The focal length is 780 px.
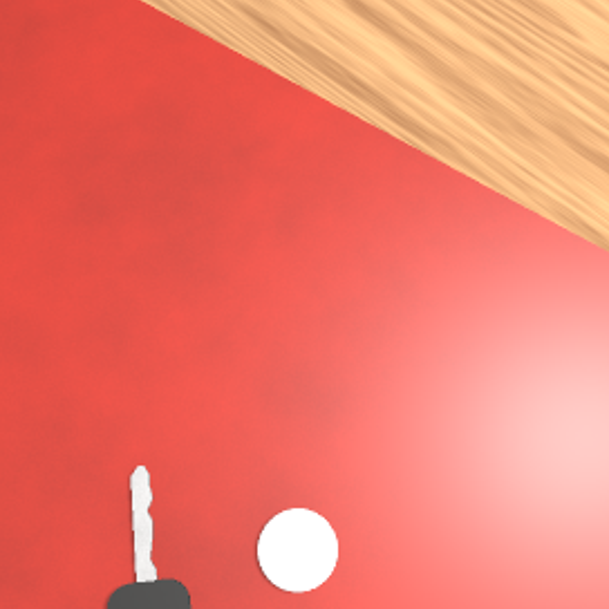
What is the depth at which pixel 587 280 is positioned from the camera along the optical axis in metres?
0.26

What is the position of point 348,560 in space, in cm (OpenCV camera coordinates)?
(1.3, 7.8, 23.4)

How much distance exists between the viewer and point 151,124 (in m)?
0.27

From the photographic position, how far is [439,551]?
9.29 inches

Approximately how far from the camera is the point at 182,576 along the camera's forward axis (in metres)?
0.23

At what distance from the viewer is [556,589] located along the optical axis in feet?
0.77

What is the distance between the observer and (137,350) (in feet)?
0.82

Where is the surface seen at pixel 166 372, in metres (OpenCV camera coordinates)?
(-0.044, 0.022, 0.249)

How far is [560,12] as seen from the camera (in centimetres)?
29.3

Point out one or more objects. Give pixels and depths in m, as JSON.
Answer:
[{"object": "key", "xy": [148, 601], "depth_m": 0.227}, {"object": "coin", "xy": [298, 549], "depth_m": 0.233}]

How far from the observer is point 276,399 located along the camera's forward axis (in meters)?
0.25
